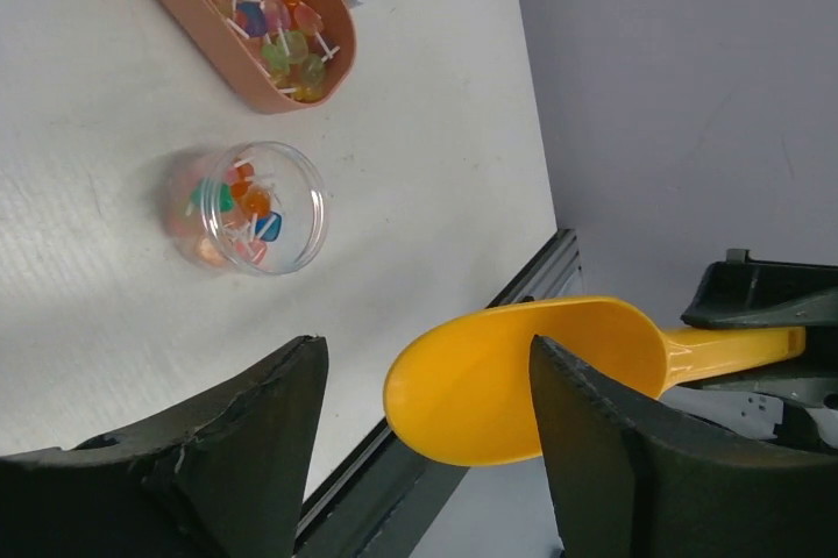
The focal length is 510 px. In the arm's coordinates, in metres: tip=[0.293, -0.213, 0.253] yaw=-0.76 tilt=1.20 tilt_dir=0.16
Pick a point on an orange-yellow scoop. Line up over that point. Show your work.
Orange-yellow scoop: at (455, 392)
Spot straight below the gripper: (77, 308)
Offset right in the picture ≈ 0.030 m
Offset up in the picture ≈ -0.021 m
Picture right, in the arm's axes = (cos(yaw), sin(yaw)) = (cos(-0.76), sin(-0.76)) = (0.725, -0.689)
Picture up, in the arm's axes = (-sin(yaw), cos(yaw)) = (0.689, 0.725)
Move = offset right × picture right + offset up × picture up = 0.030 × (0.725, -0.689) + (-0.021) × (0.689, 0.725) = (0.007, -0.036) m
New position = tip + move = (0.293, -0.213) + (0.007, -0.036) = (0.300, -0.249) m
Distance to move = √(0.007² + (-0.036)²) = 0.037 m
Lined up before the move (within 0.02 m)? 0.037 ≥ 0.02, so no
